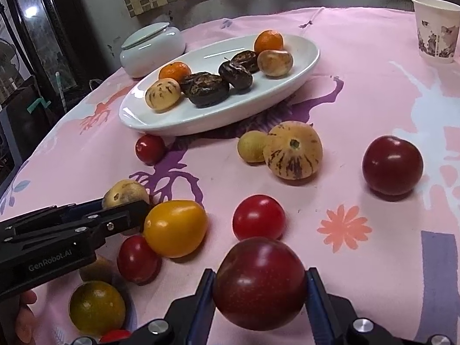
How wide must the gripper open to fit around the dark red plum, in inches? In reality, the dark red plum is 1.5 inches wide.
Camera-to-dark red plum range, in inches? The estimated depth of the dark red plum from the camera is 3.7 inches.
